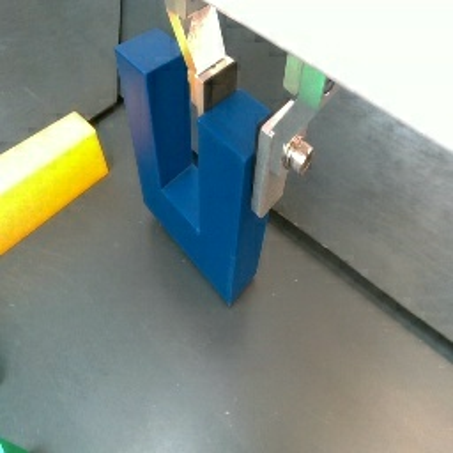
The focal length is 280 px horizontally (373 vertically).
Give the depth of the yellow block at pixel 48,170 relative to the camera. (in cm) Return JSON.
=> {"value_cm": 22.4}
